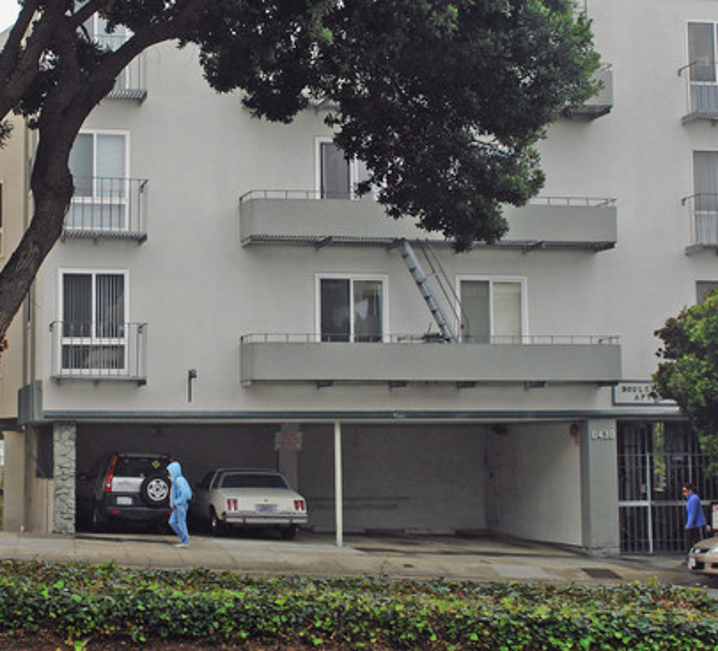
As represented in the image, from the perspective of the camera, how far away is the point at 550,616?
1249 centimetres

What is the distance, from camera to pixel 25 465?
1325 inches

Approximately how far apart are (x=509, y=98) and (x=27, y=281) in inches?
206

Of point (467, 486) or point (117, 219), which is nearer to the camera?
point (117, 219)

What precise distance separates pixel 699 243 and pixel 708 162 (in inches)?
75.9

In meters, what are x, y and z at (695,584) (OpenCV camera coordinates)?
(5.58, 4.28, 24.24)

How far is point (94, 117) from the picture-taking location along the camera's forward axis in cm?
2828

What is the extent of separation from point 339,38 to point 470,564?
13407 millimetres

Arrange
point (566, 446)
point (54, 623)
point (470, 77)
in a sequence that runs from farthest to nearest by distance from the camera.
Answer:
point (566, 446) → point (470, 77) → point (54, 623)

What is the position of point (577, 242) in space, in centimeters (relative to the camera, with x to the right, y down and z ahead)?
(453, -174, 2997)

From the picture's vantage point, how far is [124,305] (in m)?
28.4

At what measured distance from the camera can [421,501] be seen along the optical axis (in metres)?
33.7

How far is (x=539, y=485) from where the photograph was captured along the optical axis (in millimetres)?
31757

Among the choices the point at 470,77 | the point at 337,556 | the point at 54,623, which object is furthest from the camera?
the point at 337,556

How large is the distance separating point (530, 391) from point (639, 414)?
2.36 m

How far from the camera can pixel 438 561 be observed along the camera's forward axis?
1022 inches

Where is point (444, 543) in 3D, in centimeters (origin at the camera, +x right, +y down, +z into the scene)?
(181, 463, 3092)

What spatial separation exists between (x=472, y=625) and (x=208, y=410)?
54.9 feet

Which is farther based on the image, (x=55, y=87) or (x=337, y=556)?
(x=337, y=556)

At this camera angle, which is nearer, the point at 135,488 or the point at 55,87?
the point at 55,87

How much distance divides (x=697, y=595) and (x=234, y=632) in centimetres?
480

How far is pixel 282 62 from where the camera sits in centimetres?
1517

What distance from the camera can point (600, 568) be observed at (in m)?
26.3
